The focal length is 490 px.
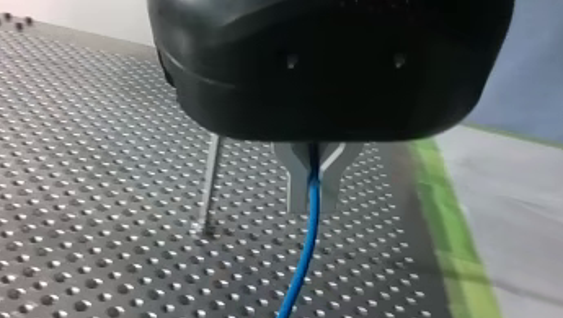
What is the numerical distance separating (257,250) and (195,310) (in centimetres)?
8.1

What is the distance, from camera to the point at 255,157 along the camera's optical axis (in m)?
0.51

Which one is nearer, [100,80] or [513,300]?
[513,300]

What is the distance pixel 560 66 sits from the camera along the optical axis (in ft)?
3.05

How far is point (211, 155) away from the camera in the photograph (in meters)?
0.36

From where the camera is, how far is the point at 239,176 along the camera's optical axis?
0.47 meters

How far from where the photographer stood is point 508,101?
897 millimetres

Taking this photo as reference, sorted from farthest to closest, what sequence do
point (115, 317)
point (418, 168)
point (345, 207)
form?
point (418, 168) > point (345, 207) > point (115, 317)

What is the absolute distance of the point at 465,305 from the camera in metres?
0.38

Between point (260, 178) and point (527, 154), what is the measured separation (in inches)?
16.85

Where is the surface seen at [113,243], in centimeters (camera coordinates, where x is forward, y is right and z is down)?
(35.6, -12.2, 6.2)

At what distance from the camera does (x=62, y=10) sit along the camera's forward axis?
1.05 m

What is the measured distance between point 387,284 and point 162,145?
25.4cm

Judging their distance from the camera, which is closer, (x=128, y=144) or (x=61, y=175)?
(x=61, y=175)

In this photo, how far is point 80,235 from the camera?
353mm

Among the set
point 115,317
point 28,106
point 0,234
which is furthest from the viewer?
point 28,106

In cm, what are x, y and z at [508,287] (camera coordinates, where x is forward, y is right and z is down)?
(41.5, 19.0, 10.8)

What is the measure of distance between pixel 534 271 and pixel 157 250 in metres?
0.34

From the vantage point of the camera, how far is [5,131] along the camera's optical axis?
17.75 inches

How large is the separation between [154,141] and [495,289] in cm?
34.0

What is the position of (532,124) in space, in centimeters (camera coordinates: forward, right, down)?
(86.5, 43.1, -5.8)

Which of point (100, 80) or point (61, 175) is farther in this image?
point (100, 80)

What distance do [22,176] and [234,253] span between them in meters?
0.18
